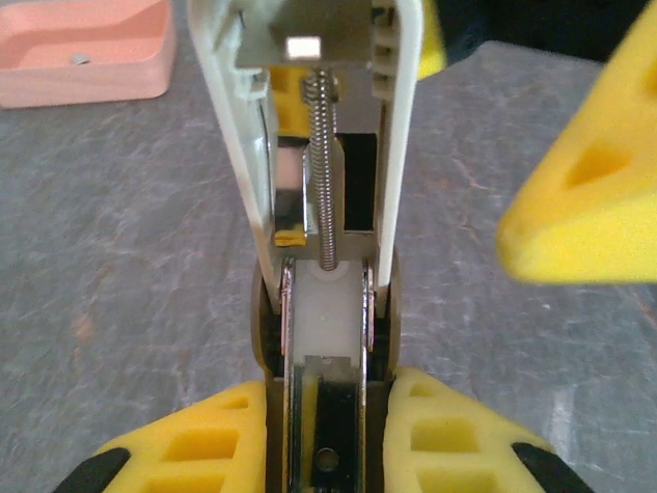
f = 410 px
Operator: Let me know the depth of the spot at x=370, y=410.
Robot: 2.9 inches
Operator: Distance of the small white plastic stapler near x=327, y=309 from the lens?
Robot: 3.1 inches
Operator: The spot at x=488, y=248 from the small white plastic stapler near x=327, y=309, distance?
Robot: 10.0 inches
